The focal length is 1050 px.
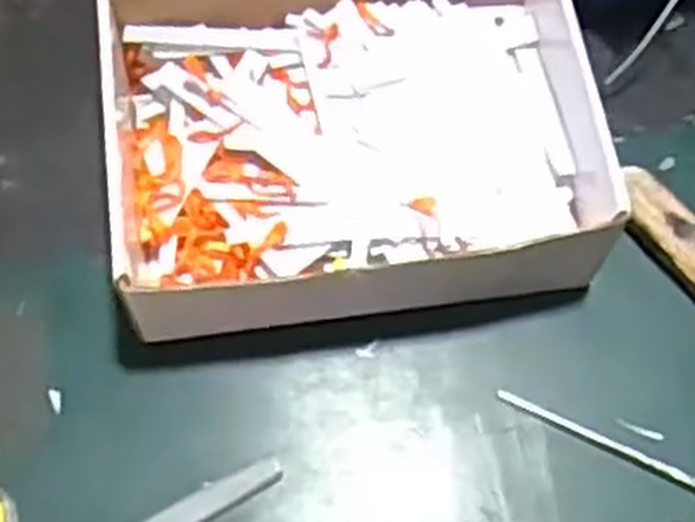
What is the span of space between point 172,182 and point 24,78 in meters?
0.130

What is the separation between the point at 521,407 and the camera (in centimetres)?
52.8

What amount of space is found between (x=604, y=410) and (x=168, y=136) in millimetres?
268

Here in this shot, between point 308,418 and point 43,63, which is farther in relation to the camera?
point 43,63

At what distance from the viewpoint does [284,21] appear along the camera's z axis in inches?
22.68

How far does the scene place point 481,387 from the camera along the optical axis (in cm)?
53.5

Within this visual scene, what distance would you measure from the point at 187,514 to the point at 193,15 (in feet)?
0.853

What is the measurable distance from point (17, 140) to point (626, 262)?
0.345m

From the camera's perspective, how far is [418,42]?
0.571m

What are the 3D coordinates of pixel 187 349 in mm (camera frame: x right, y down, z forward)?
(-83, 46, 543)

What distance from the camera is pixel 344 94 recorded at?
554 mm

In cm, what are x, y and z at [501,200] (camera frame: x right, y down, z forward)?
(8.0, -3.2, 54.3)

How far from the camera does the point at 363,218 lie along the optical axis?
53.7 cm

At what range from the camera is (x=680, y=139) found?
60.5cm

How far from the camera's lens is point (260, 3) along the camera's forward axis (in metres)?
0.567

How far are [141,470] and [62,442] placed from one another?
0.136 feet

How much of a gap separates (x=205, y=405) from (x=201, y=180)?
0.115 m

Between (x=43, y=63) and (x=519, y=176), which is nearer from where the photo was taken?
(x=519, y=176)

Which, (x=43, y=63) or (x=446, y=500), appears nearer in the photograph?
(x=446, y=500)

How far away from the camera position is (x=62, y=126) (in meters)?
0.591

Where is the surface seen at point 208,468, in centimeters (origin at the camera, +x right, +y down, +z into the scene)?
(-6.9, 10.3, 51.9)
